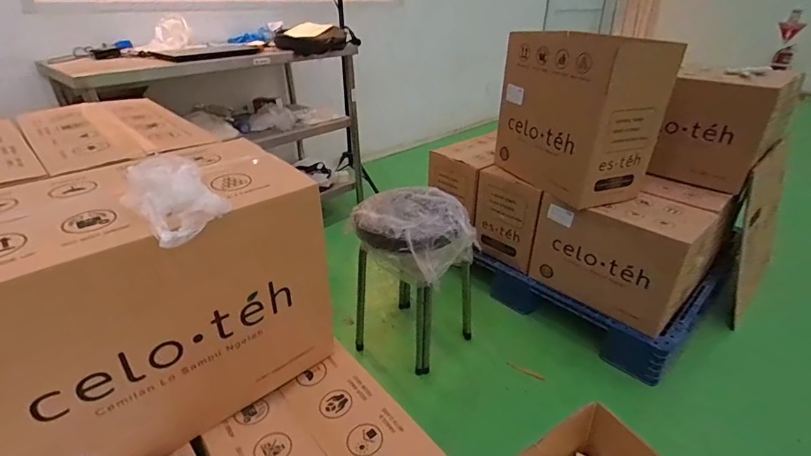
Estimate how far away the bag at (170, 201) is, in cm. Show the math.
Endpoints: (136, 162), (197, 234)
True span ≈ 11.2 cm
Apparent span = sqrt((197 - 136)^2 + (234 - 162)^2) = 94 px
Focal length ≈ 420 px
Distance from the camera = focal length * true span / apparent span = 420 * 11.2 / 94 = 50.0 cm
